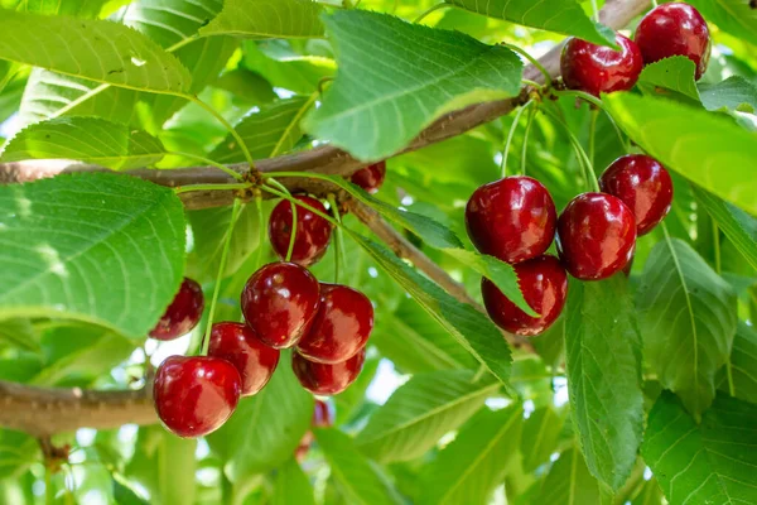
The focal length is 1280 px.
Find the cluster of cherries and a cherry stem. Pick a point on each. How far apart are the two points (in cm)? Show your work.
Cluster of cherries: at (266, 327), depth ≈ 35.3 cm
Cherry stem: at (221, 273), depth ≈ 37.1 cm
Offset across the image ≈ 2.1 cm
Depth offset = 37.1 - 35.3 = 1.8 cm
Distance = √(offset across the image² + depth offset²) = √(2.1² + 1.8²) = 2.8 cm
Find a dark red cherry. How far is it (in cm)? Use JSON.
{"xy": [196, 394], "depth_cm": 34.2}
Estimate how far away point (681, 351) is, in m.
0.432
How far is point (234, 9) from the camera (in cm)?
36.3
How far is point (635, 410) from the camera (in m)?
0.384
